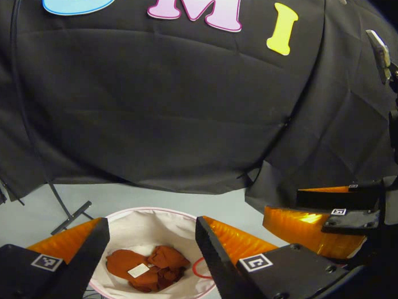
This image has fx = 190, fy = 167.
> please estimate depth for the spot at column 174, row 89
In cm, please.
61.6 centimeters
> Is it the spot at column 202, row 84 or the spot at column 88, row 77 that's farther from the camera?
the spot at column 202, row 84
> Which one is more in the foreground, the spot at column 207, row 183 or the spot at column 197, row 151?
the spot at column 197, row 151
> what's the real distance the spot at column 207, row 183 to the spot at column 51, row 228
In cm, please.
95.8 centimeters
